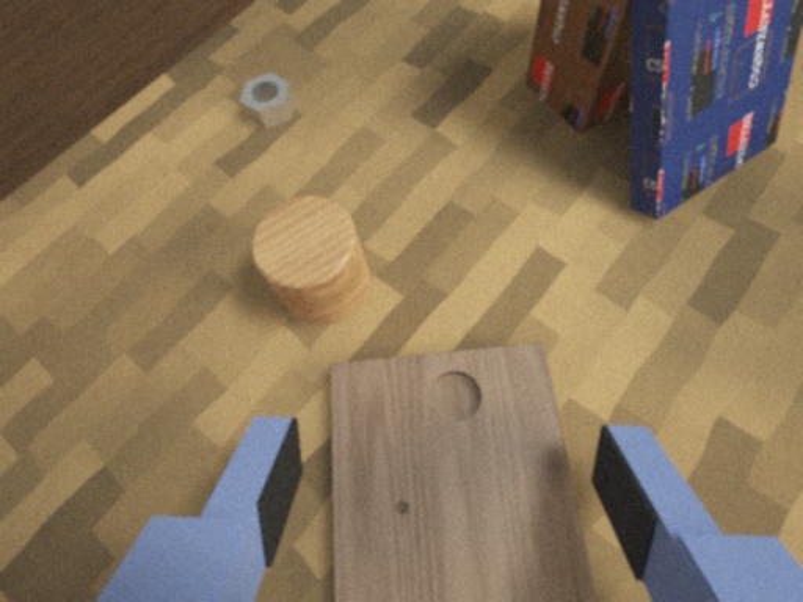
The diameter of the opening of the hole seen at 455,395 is 0.8 inches.
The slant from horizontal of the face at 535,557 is 0°.
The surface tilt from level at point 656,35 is 90°.
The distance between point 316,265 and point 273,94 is 5.9 inches.
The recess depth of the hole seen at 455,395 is 0.2 inches.
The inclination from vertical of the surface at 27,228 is 90°.
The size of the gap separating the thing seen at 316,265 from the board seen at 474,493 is 0.9 inches.
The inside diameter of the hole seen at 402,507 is 0.2 inches.
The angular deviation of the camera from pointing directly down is 24°.
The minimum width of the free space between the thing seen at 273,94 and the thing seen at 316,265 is 3.5 inches.
